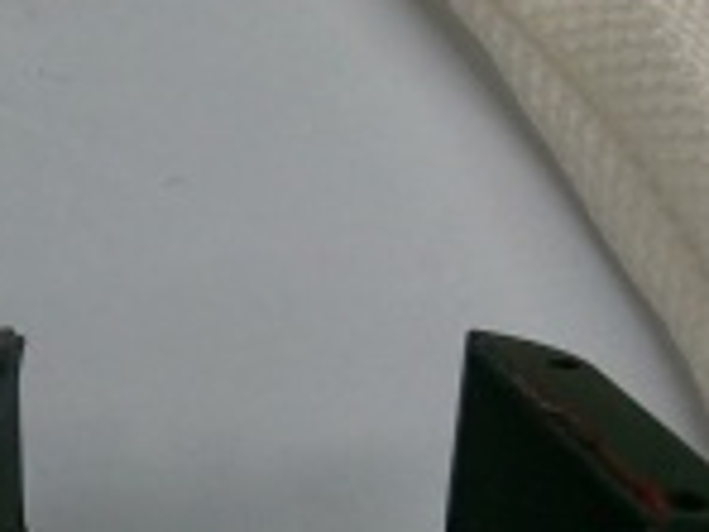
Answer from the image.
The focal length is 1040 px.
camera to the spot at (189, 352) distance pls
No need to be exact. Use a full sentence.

The spot at (189, 352) appears at a camera distance of 155 mm.

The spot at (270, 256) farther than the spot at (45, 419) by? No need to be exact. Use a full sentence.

From the viewpoint, the spot at (270, 256) is farther than the spot at (45, 419) by approximately 35 mm.

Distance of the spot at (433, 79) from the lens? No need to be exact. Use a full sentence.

The estimated depth of the spot at (433, 79) from the camera is 222 mm.

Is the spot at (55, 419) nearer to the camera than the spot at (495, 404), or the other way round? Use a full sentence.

Between the spot at (495, 404) and the spot at (55, 419), the lens is nearest to the spot at (495, 404).

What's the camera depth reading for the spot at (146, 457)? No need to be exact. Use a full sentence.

The picture puts the spot at (146, 457) at a depth of 140 mm.

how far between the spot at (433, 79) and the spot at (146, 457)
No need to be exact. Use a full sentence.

The distance from the spot at (433, 79) to the spot at (146, 457) is 113 mm.

